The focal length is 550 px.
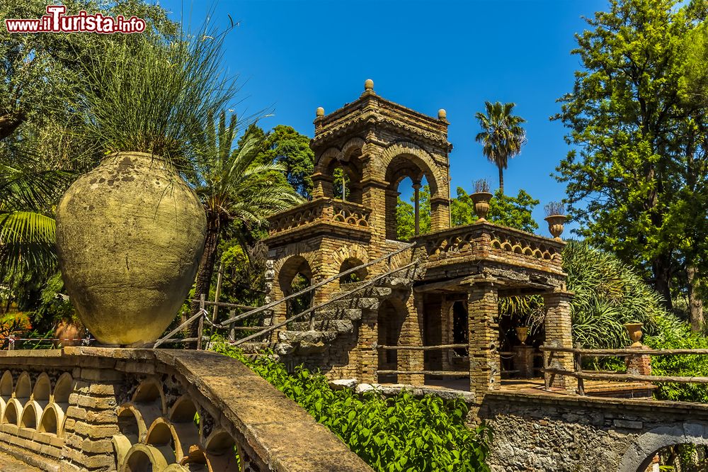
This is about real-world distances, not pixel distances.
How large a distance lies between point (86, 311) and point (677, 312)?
4381 centimetres

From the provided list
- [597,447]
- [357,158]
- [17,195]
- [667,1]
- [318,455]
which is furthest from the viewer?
[667,1]

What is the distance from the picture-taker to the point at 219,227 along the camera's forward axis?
728 inches

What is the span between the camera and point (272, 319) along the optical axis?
51.5 ft

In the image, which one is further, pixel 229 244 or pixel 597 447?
pixel 229 244

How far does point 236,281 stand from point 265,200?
7783 mm

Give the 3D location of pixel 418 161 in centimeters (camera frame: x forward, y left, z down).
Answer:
(1736, -204, -238)

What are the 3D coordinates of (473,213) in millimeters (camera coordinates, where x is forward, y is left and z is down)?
(34344, -7505, -1403)

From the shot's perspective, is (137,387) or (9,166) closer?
(137,387)

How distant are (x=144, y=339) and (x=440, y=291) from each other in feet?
44.0

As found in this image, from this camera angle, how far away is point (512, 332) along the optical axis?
19969 millimetres

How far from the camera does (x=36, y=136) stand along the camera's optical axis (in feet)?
42.9

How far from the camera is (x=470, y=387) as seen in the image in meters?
13.5

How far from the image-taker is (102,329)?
15.6ft

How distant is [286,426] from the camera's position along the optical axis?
3.02 meters

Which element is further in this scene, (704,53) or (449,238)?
(704,53)

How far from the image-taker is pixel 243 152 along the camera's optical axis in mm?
19641

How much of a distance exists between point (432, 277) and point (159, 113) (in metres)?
10.8

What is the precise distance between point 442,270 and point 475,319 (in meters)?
1.75

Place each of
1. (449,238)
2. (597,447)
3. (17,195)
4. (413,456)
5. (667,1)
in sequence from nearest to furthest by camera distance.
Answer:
(413,456), (17,195), (597,447), (449,238), (667,1)

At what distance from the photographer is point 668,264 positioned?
78.8 ft

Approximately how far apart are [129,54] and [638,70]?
992 inches

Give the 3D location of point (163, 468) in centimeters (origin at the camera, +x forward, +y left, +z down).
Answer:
(349, 122, 148)
